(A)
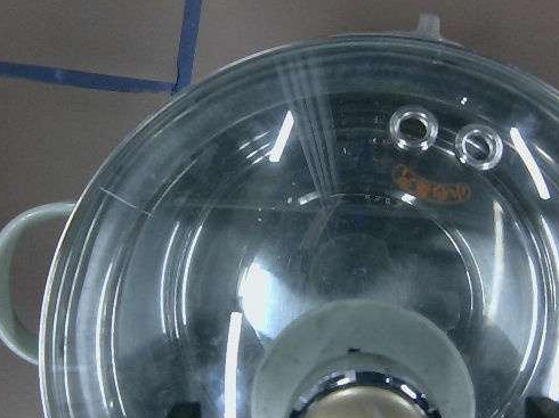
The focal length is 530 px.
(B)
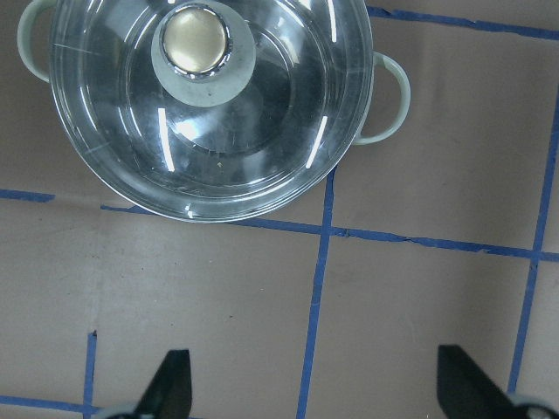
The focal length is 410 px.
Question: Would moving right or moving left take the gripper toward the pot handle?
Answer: Right

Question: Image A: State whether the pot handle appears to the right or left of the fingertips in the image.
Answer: Left

